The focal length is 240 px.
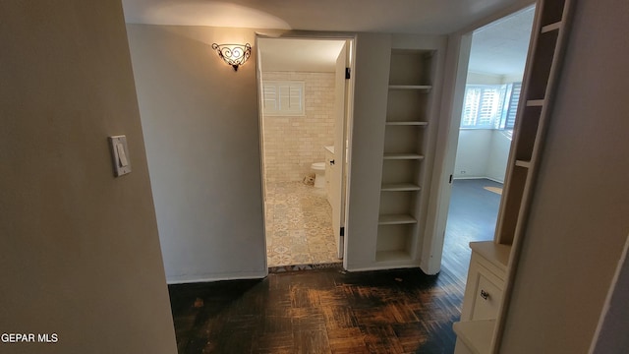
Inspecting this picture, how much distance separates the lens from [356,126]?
210 centimetres

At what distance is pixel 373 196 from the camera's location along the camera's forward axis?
228cm

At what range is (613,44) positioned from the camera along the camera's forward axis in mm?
456

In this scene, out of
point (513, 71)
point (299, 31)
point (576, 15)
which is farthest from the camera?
point (513, 71)

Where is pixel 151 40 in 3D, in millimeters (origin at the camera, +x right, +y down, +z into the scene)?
(-1211, -1013, 1784)

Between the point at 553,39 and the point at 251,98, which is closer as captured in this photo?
the point at 553,39

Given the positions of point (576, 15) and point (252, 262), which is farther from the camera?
point (252, 262)

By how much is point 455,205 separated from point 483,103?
119 inches

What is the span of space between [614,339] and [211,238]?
2.32 metres

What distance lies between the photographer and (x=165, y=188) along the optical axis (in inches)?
80.8

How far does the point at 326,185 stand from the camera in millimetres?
4656

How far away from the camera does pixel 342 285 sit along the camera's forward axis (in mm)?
2221

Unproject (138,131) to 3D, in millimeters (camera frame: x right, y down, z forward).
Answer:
(-647, -168, 879)

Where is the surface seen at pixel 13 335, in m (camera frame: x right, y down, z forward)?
(-0.50, 0.26, 0.40)

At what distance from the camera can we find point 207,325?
1.79 m

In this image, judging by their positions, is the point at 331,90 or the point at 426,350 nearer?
the point at 426,350

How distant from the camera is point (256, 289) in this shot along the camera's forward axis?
217cm

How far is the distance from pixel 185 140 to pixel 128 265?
141 cm

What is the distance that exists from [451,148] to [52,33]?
2.38 meters

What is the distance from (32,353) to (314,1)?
69.7 inches

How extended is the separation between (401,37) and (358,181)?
1271 mm

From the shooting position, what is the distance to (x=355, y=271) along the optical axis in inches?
95.3

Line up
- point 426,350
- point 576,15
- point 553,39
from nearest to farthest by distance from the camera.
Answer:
1. point 576,15
2. point 553,39
3. point 426,350
